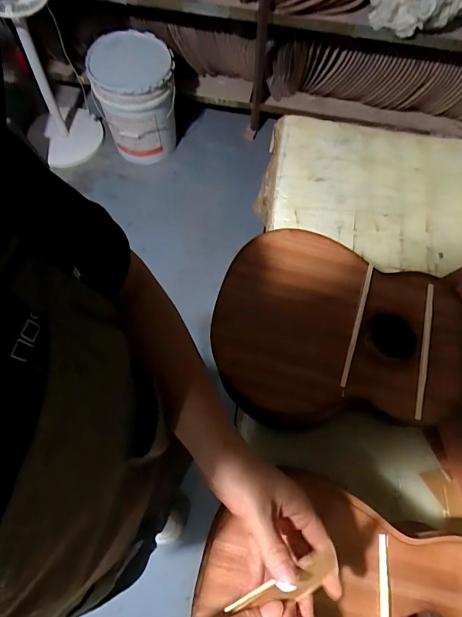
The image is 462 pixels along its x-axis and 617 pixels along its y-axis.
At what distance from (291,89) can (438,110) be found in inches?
24.76

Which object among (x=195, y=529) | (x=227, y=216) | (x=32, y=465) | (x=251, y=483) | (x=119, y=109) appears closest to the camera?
(x=32, y=465)

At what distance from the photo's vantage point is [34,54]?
146.7 cm

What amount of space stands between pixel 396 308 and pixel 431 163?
383mm

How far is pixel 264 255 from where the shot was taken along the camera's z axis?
529mm

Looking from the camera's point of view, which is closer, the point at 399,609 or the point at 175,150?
the point at 399,609

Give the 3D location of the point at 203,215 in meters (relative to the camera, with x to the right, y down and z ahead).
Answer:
(-0.125, -0.423, 1.792)

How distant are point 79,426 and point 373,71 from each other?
1.696m

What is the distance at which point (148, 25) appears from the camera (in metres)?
1.659

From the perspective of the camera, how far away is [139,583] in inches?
43.23

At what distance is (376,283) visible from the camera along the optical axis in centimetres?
52.1

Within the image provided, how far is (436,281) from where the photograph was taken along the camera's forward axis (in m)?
0.528

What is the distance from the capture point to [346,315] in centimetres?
49.7

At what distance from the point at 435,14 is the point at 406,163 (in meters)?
0.776

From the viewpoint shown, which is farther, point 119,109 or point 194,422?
point 119,109

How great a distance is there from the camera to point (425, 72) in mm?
1427

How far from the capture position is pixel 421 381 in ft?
1.537

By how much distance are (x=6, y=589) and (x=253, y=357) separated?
32.2 centimetres

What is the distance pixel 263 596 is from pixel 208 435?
133 millimetres

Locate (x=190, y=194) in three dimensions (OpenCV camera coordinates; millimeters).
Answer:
(-188, -530, 1828)

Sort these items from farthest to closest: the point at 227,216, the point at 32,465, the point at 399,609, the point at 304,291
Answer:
the point at 227,216
the point at 304,291
the point at 399,609
the point at 32,465

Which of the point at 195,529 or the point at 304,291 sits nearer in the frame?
the point at 304,291

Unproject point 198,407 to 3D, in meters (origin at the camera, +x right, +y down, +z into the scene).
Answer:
(-0.030, 0.091, 0.362)
